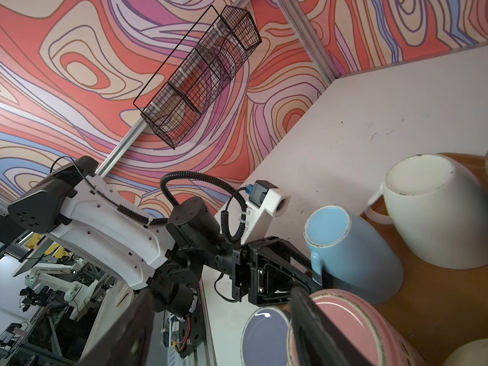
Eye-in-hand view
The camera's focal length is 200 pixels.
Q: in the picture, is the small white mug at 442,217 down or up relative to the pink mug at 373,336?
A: Up
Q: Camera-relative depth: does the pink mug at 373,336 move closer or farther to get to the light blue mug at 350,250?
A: Farther
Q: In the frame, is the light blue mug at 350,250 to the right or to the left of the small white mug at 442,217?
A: Left
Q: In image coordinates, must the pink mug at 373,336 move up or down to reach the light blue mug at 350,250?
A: Up
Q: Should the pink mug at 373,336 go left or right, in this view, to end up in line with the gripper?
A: Left
